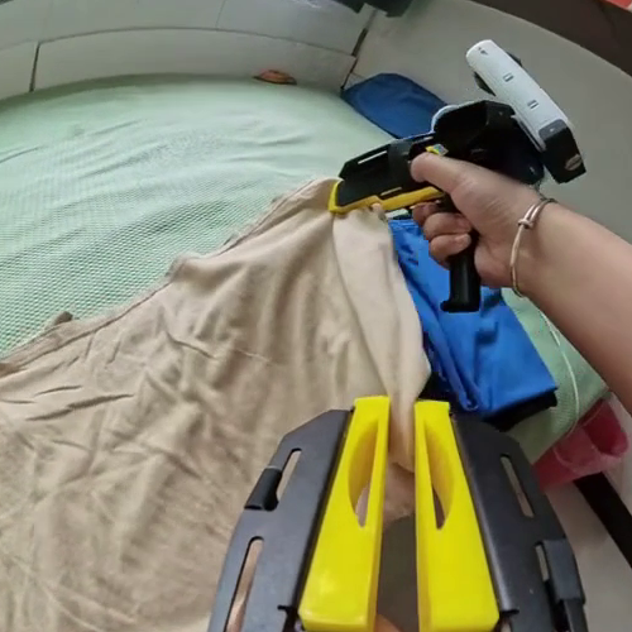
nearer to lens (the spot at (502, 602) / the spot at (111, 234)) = the spot at (502, 602)
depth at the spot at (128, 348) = 356 mm
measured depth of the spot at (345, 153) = 935 mm
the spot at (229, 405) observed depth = 323 mm
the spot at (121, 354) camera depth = 350 mm
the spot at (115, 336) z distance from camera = 364 mm
